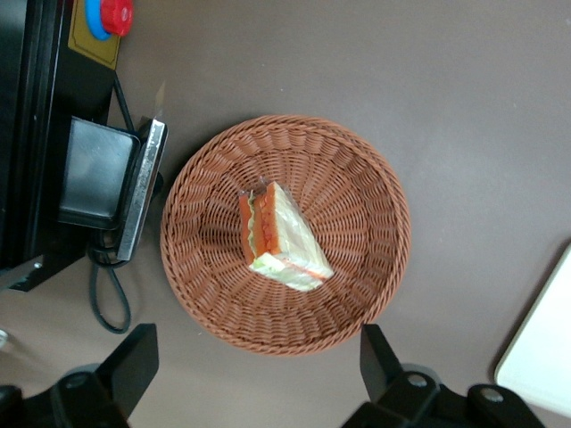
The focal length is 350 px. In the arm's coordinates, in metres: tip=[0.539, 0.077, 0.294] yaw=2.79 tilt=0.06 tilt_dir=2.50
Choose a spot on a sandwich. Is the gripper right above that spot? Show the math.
Sandwich: at (281, 235)
Going straight down, the gripper lands at: (263, 238)
Error right in the picture: about 0.018 m
Error up in the picture: about 0.004 m
Picture right, in the arm's axes = (cos(yaw), sin(yaw)) = (cos(2.79), sin(2.79)) = (-0.939, 0.344)
Picture up, in the arm's axes = (-sin(yaw), cos(yaw)) = (-0.344, -0.939)
Move = error right * picture right + error up * picture up = 0.018 * (-0.939, 0.344) + 0.004 * (-0.344, -0.939) = (-0.018, 0.002) m
New position = tip + move = (0.539, 0.077) + (-0.018, 0.002) = (0.521, 0.079) m
Distance to move = sqrt((-0.018)^2 + 0.002^2) = 0.018 m
Lined up (within 0.02 m)? 0.018 < 0.02, so yes
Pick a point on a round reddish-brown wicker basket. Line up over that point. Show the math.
Round reddish-brown wicker basket: at (357, 204)
Going straight down, the gripper lands at: (263, 238)
Error right in the picture: about 0.119 m
Error up in the picture: about 0.018 m
Picture right, in the arm's axes = (cos(yaw), sin(yaw)) = (cos(2.79), sin(2.79)) = (-0.939, 0.344)
Picture up, in the arm's axes = (-sin(yaw), cos(yaw)) = (-0.344, -0.939)
Move = error right * picture right + error up * picture up = 0.119 * (-0.939, 0.344) + 0.018 * (-0.344, -0.939) = (-0.118, 0.024) m
New position = tip + move = (0.539, 0.077) + (-0.118, 0.024) = (0.421, 0.101) m
Distance to move = sqrt((-0.118)^2 + 0.024^2) = 0.120 m
Lined up to begin with (within 0.02 m)? 0.120 >= 0.02, so no
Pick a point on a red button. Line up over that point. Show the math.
Red button: at (107, 13)
Going straight down, the gripper lands at: (263, 238)
Error right in the picture: about -0.139 m
Error up in the picture: about 0.211 m
Picture right, in the arm's axes = (cos(yaw), sin(yaw)) = (cos(2.79), sin(2.79)) = (-0.939, 0.344)
Picture up, in the arm's axes = (-sin(yaw), cos(yaw)) = (-0.344, -0.939)
Move = error right * picture right + error up * picture up = -0.139 * (-0.939, 0.344) + 0.211 * (-0.344, -0.939) = (0.058, -0.246) m
New position = tip + move = (0.539, 0.077) + (0.058, -0.246) = (0.597, -0.169) m
Distance to move = sqrt(0.058^2 + (-0.246)^2) = 0.253 m
Lined up to begin with (within 0.02 m)? 0.253 >= 0.02, so no
